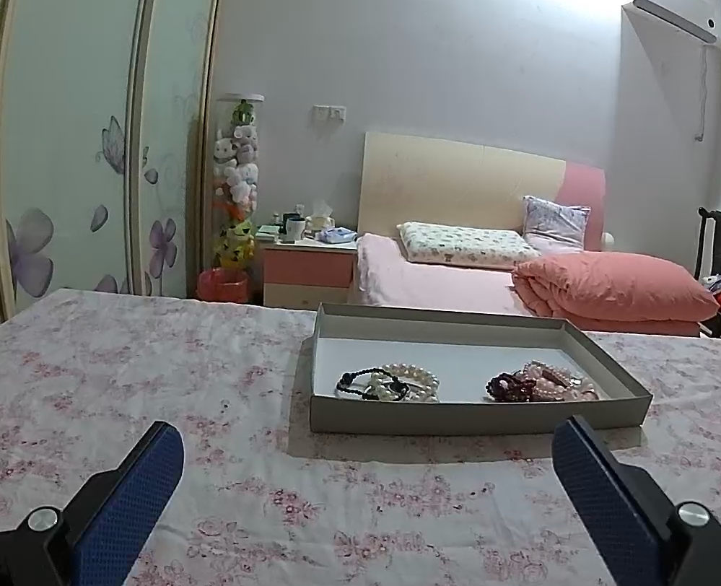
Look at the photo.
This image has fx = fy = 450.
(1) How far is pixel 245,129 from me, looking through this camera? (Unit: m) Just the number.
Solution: 2.093
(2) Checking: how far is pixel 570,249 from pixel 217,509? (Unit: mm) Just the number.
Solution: 2365
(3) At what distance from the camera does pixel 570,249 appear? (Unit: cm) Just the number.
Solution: 223.3
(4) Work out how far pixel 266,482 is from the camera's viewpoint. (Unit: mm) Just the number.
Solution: 283
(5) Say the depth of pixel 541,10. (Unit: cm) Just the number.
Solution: 213.4
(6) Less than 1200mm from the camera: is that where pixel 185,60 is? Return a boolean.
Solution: false
